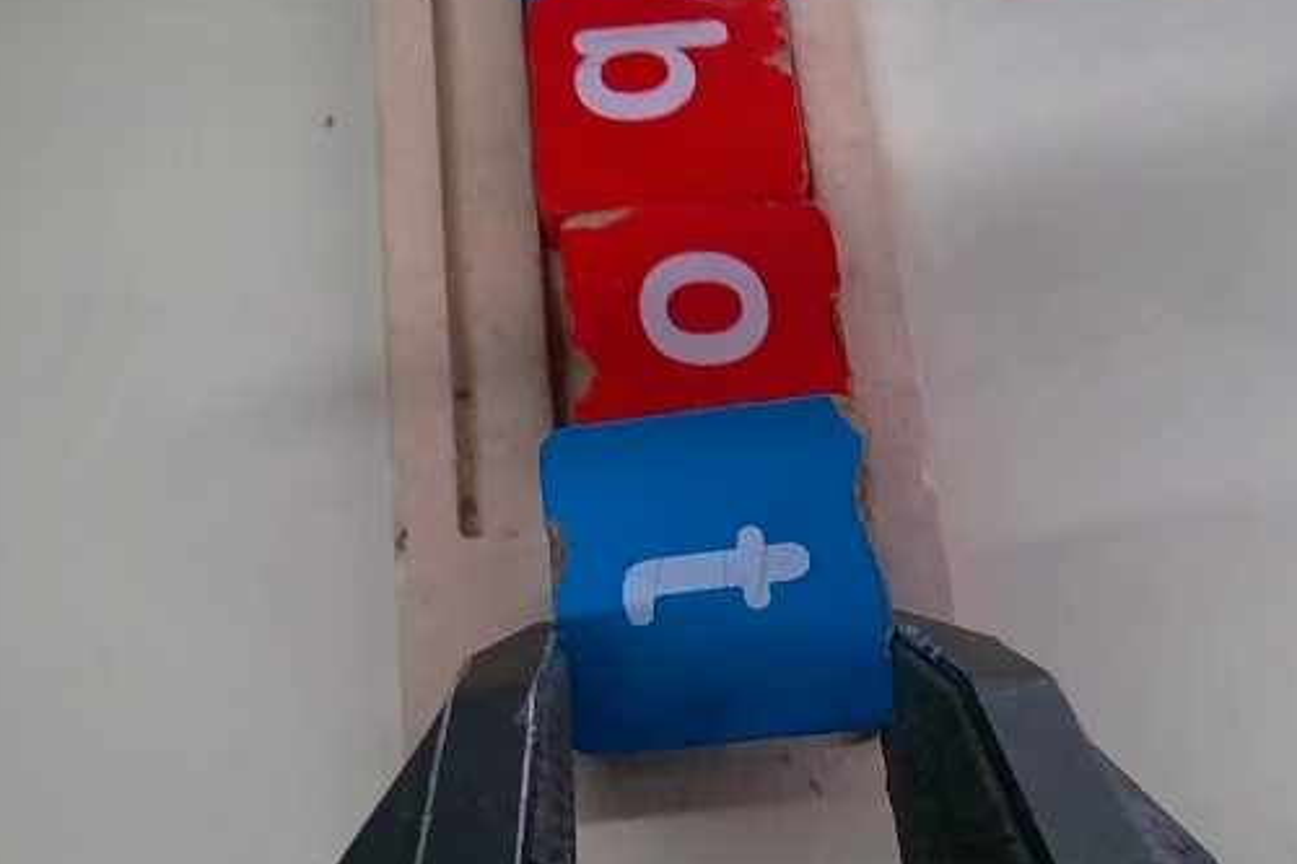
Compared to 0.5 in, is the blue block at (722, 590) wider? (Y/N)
Y
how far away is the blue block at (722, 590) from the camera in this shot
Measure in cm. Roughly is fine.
approximately 9 cm
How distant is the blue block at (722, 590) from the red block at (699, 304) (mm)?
approximately 37 mm
